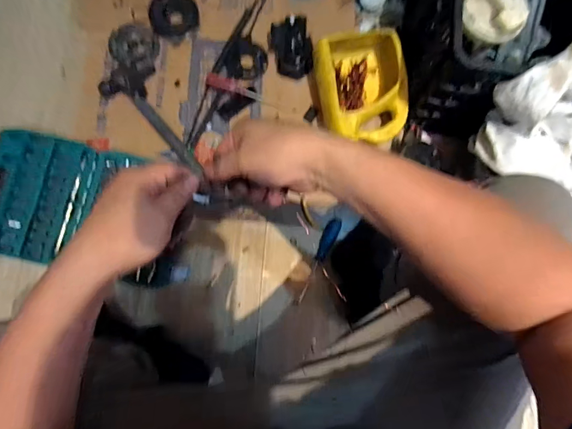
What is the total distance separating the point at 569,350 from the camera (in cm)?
24.8

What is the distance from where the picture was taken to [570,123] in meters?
0.581

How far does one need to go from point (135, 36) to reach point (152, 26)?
0.044m

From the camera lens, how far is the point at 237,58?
0.841 meters

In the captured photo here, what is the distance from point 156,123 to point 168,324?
0.424 meters

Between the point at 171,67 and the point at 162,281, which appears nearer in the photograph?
the point at 162,281

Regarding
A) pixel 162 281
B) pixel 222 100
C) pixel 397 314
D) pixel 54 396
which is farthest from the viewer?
pixel 222 100

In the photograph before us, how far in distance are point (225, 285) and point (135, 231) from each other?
49.7 cm

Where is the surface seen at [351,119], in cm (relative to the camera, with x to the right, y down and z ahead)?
(13.2, -18.9, 72.0)

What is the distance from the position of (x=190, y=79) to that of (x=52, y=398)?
0.707 metres

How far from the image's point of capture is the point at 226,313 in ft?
2.488

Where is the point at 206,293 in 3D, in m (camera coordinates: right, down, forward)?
(-0.163, 0.164, 0.760)

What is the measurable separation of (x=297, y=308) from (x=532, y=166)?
0.514 m

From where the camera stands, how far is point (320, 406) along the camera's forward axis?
395 millimetres

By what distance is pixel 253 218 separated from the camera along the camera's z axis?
31.54 inches

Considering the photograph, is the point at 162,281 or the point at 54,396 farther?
the point at 162,281

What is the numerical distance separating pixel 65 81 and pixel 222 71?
1.155ft

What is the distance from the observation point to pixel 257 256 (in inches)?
30.72

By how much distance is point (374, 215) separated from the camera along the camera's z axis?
0.295 m

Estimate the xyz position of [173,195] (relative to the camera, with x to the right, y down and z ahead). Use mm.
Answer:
(-96, -17, 318)

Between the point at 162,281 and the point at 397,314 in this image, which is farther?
the point at 162,281

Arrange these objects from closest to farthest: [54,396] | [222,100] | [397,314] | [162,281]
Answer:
[54,396] < [397,314] < [162,281] < [222,100]

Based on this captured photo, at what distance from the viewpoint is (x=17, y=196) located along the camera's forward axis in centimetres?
77.1
